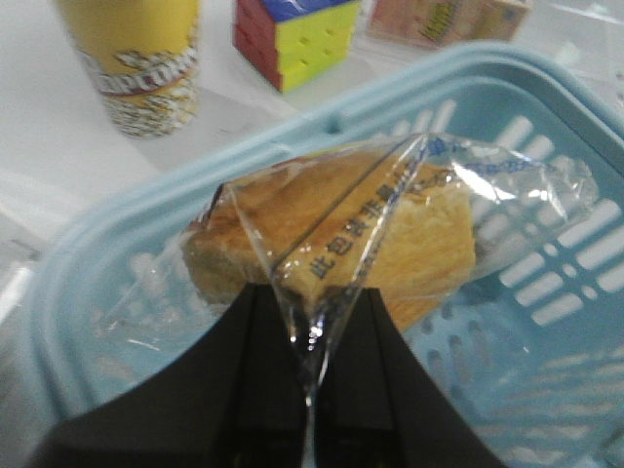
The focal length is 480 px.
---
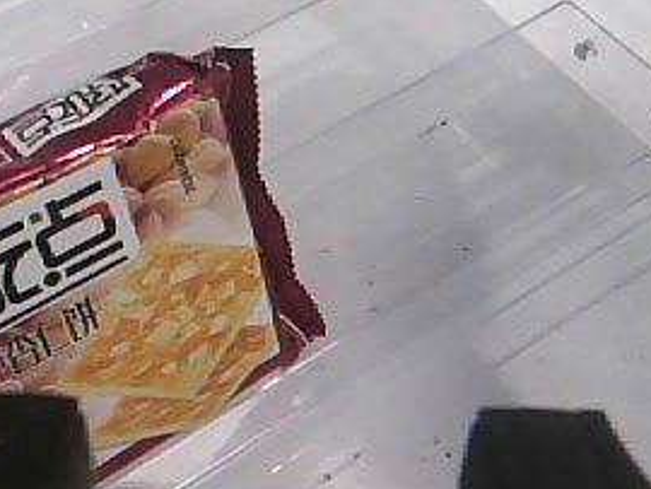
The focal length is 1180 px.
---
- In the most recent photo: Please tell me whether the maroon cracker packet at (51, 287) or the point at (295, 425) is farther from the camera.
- the point at (295, 425)
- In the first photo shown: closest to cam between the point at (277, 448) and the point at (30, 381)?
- the point at (277, 448)
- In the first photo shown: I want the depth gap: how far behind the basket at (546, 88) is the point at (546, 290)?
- 65 millimetres
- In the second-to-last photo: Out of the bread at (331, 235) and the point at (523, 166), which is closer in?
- the bread at (331, 235)
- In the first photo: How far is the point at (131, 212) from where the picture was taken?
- 220 millimetres
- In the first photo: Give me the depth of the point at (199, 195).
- 237 millimetres
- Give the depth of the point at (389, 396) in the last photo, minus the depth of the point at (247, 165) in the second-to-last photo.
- 174 millimetres
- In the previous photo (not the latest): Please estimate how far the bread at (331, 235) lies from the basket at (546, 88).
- 238 millimetres
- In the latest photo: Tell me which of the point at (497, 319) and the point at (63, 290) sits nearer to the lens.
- the point at (63, 290)
